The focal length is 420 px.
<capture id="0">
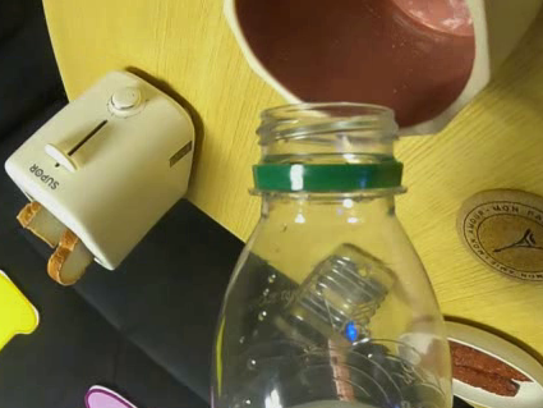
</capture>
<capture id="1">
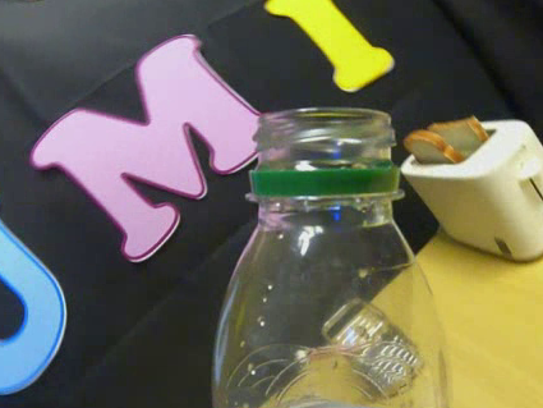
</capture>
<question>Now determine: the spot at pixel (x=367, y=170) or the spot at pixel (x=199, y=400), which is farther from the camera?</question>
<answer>spot at pixel (x=199, y=400)</answer>
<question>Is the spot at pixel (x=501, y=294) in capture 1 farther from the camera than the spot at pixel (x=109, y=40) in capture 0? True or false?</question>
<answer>true</answer>
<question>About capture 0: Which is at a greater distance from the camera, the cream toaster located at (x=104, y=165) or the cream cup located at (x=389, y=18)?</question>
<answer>cream toaster</answer>
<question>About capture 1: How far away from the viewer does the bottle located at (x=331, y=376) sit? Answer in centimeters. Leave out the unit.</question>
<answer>7.6</answer>
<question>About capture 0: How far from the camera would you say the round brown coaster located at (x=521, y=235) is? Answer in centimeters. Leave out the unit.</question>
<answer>25.4</answer>
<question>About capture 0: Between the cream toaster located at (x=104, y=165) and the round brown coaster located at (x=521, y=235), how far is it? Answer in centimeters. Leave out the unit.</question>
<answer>34.9</answer>
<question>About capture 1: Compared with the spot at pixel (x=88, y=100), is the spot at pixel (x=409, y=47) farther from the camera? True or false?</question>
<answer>true</answer>
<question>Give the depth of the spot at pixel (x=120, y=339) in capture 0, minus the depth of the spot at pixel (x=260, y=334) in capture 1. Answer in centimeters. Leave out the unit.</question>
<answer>53.2</answer>
